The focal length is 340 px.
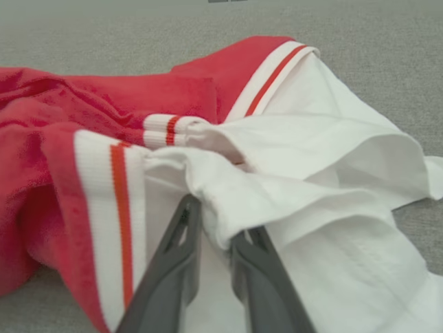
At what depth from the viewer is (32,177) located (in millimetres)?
115

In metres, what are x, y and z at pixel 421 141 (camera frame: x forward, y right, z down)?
(0.182, 0.104, -0.013)

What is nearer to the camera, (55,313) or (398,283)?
(398,283)

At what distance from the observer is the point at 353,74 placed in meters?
0.228

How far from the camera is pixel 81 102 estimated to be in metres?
0.141

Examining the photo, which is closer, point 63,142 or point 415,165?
point 63,142

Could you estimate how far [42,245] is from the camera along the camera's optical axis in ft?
0.417

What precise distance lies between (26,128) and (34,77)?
0.039 metres

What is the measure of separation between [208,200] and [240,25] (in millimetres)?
249

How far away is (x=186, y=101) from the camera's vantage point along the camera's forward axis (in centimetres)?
17.0

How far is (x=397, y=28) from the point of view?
0.266 m

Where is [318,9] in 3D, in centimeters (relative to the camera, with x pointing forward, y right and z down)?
(31.3, 8.7, -14.1)

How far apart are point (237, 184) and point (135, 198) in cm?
3.1

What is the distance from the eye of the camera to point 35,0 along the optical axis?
0.720 m

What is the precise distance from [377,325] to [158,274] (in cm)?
8.3

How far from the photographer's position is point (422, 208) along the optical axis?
0.156 m

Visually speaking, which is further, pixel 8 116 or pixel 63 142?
pixel 8 116

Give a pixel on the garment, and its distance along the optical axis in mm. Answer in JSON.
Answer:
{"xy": [4, 134], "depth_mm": 115}
